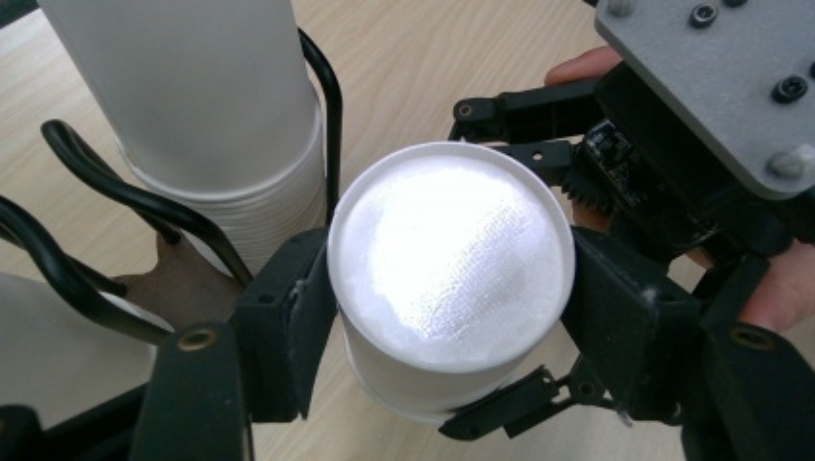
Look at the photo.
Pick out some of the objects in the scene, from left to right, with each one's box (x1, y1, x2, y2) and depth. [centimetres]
1. black wire cup holder: [0, 29, 342, 340]; 22.7 cm
2. white paper cup stack: [38, 0, 325, 273]; 11.7 cm

